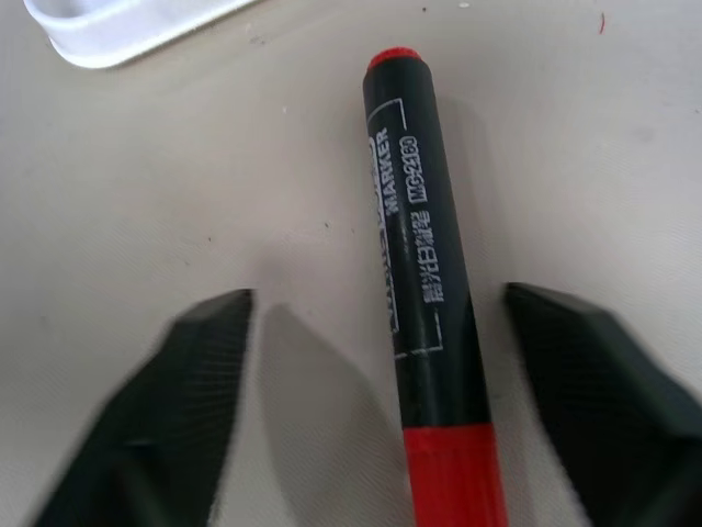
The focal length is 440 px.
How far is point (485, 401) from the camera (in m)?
0.09
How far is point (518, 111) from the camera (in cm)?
11.8
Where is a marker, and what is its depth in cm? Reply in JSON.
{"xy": [446, 425], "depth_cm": 8.2}
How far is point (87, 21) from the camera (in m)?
0.13
